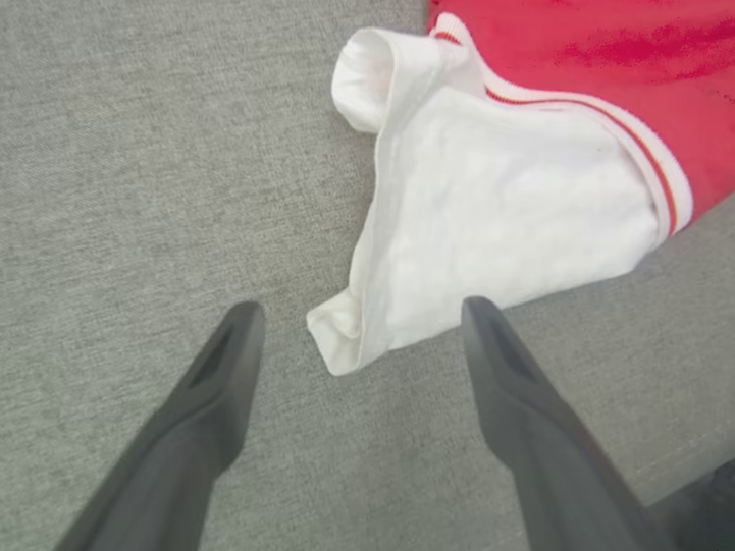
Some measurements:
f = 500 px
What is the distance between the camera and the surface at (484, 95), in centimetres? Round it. Depth: 16 cm.
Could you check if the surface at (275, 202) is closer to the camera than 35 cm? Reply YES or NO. YES
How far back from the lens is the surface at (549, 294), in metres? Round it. I'd estimate 0.17 m.
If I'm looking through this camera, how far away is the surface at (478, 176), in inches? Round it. Approximately 6 in.
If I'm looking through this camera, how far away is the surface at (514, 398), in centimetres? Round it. Roughly 8 cm.
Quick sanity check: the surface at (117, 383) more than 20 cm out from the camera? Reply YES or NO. NO
